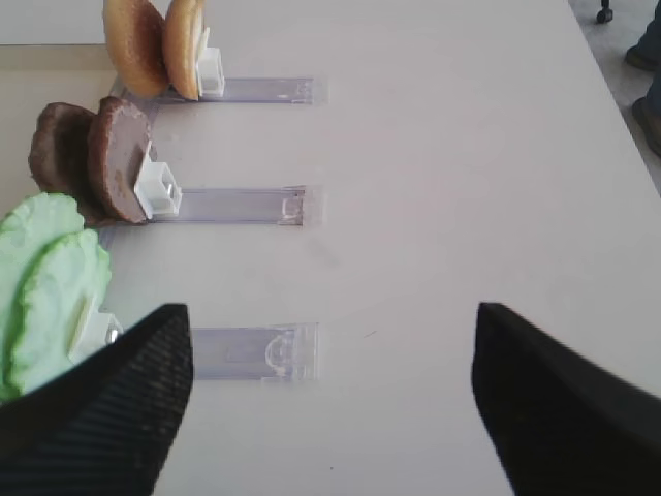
The lettuce at pixel (46, 280) is how far from the camera, in mm?
Answer:
223 millimetres.
Which one is farther, camera-wise: the surface at (418, 180) or the surface at (375, 473)?
Answer:
The surface at (418, 180).
depth of the surface at (620, 464)
[mm]
Answer:
66 millimetres.
Give me the direct distance from the lettuce at pixel (46, 280) to the surface at (452, 343). [mm]
Answer:
218 millimetres.
How far is the surface at (452, 343) from me, looking through this camera, in mm?
Answer:
303 millimetres.
Is the surface at (233, 55) farther from the camera than the surface at (120, 231), or is it the other way around?
Answer:
The surface at (233, 55).
From this vantage point, how far off is the surface at (351, 26), in mm?
Answer:
508 millimetres.
The surface at (233, 55) from the surface at (351, 26), distance, in mm?
Answer:
122 millimetres.
